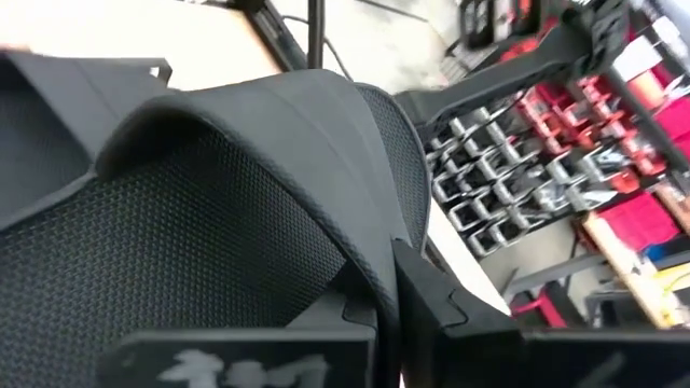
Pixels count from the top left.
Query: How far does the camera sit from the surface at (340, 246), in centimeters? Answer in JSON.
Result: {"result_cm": 7.5}
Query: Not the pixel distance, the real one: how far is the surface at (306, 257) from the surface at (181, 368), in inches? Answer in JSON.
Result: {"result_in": 3.9}
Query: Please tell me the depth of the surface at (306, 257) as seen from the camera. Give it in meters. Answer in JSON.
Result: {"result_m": 0.134}
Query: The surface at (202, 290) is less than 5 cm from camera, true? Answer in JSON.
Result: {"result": false}
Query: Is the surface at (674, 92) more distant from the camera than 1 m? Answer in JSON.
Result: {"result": true}
